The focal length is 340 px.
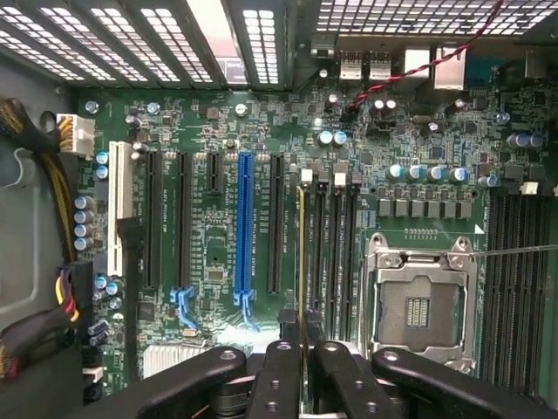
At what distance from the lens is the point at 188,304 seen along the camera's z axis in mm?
235

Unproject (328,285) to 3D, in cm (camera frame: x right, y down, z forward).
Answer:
(3.4, 4.8, 23.0)

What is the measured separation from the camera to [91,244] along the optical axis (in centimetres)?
23.3

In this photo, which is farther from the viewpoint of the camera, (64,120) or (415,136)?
(415,136)

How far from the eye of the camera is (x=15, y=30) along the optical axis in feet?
0.510

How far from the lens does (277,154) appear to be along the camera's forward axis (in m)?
0.219

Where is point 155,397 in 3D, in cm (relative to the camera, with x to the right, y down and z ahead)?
(-2.8, 4.3, 7.9)

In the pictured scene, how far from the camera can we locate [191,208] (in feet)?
0.757

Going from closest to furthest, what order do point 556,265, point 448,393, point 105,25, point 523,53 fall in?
point 448,393
point 105,25
point 523,53
point 556,265

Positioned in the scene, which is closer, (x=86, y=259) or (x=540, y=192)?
(x=540, y=192)

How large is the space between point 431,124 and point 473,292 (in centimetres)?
11.5

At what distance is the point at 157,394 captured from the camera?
79 millimetres

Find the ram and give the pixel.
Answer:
[301, 253]

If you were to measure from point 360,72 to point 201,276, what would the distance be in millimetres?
167

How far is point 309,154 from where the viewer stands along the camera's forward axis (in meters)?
0.228

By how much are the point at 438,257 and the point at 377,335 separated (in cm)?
6.6

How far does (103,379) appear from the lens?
239mm

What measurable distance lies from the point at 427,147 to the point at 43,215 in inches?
9.87
